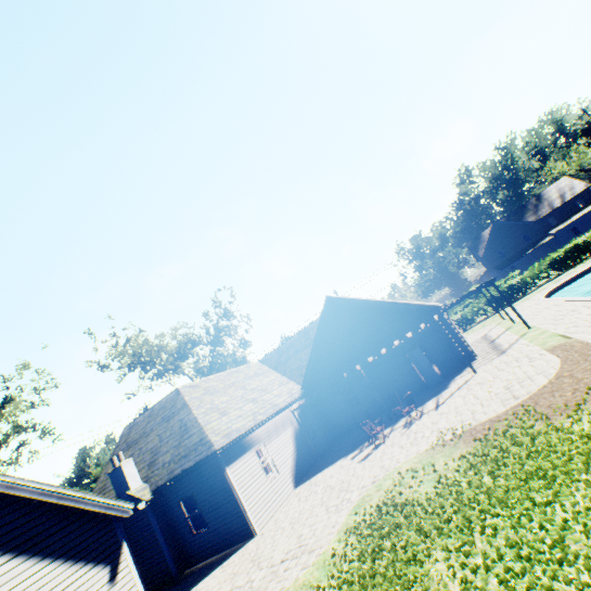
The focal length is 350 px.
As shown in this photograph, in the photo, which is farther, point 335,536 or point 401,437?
point 401,437

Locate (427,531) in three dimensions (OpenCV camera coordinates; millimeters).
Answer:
(2582, 4624, 6989)

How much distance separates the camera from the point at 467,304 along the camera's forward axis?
5179 cm

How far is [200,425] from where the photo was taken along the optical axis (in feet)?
54.1

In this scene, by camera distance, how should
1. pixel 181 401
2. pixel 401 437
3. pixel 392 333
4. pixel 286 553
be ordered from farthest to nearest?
pixel 392 333, pixel 181 401, pixel 401 437, pixel 286 553

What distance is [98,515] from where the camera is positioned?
32.0 ft

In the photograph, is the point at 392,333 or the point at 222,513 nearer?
the point at 222,513

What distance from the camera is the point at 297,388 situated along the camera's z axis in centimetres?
2347

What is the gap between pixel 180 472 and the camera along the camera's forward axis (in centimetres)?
1491

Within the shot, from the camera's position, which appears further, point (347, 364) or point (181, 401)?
point (347, 364)

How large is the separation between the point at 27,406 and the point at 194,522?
22109 millimetres

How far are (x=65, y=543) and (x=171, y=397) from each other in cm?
1264

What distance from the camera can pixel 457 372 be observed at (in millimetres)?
19536

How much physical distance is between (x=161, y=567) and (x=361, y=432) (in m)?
11.2

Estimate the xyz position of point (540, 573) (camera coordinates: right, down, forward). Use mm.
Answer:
(3215, 3646, 4729)

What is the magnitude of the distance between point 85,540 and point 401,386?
16905 mm

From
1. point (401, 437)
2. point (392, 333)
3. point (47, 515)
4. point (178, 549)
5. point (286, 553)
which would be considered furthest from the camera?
point (392, 333)

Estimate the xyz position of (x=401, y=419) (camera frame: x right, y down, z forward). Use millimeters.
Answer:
(5143, 6002, 17129)

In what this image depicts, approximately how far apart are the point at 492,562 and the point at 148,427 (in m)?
19.7

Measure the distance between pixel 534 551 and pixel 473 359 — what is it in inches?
634

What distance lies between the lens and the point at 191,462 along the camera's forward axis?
48.7 ft

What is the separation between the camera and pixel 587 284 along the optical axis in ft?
86.9

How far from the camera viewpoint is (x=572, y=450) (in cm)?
674
